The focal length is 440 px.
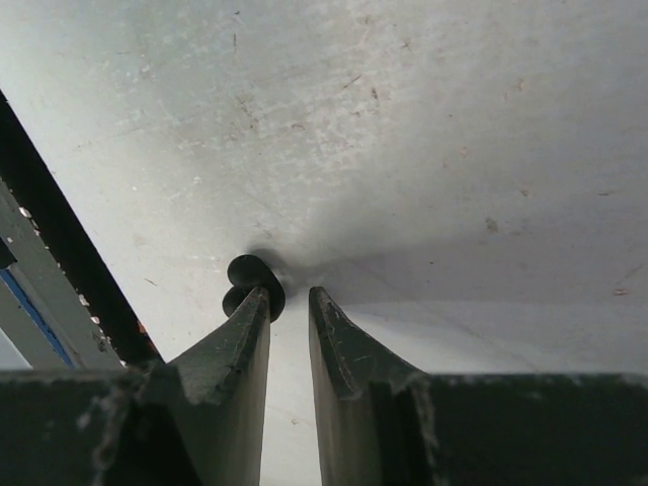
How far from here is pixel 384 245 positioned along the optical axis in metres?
0.129

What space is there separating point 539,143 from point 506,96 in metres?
0.013

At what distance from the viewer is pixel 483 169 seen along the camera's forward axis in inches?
4.19

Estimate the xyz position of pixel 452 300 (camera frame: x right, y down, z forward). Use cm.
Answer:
(3.7, 1.7, 13.1)

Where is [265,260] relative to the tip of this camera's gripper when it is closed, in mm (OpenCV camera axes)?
(-8, -12, 4)

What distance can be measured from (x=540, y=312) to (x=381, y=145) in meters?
0.062

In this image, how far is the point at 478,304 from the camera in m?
0.128

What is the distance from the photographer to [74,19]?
0.419 ft

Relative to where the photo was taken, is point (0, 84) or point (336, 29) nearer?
point (336, 29)

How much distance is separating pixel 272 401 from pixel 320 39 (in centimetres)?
16.0

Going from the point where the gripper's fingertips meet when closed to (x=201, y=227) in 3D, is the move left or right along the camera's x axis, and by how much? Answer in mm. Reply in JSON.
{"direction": "left", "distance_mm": 32}

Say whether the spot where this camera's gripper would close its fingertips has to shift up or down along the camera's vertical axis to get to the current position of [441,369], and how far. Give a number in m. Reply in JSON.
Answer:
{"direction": "down", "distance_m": 0.024}

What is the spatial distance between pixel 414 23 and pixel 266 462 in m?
0.232

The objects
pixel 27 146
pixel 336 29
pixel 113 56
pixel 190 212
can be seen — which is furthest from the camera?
pixel 27 146

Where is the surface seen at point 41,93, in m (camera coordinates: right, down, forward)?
(-0.104, -0.055, 0.151)

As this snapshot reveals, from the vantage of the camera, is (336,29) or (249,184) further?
(249,184)

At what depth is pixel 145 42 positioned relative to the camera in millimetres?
122

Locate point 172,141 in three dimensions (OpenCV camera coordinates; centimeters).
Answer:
(-5.0, -3.3, 13.9)

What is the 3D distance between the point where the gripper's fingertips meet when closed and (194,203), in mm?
46

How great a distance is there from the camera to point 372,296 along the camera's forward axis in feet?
0.467

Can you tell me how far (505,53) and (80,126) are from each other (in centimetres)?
14.0

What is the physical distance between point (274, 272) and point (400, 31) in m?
0.088

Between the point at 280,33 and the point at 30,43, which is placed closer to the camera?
the point at 280,33

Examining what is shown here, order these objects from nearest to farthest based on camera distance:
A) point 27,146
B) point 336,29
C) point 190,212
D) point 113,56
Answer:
point 336,29, point 113,56, point 190,212, point 27,146

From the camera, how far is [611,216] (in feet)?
0.332

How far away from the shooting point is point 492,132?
0.331 feet

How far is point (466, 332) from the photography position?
135 millimetres
